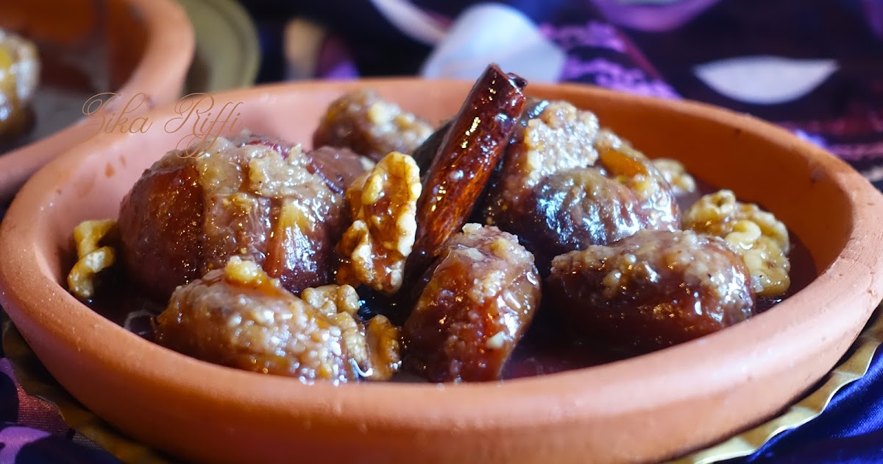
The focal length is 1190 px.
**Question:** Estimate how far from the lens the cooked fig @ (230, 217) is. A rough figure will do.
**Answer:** The cooked fig @ (230, 217) sits about 0.24 metres away.

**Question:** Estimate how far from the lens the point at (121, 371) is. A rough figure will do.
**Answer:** The point at (121, 371) sits about 0.20 metres away.

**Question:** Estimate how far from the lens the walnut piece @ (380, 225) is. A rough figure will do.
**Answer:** The walnut piece @ (380, 225) sits about 0.24 metres away.

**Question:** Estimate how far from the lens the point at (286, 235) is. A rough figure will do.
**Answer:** The point at (286, 235) sits about 0.24 metres away.

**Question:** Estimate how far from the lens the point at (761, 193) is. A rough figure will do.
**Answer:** The point at (761, 193) sits about 0.29 metres away.

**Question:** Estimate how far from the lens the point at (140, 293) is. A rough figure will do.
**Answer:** The point at (140, 293) sits about 0.25 metres away.

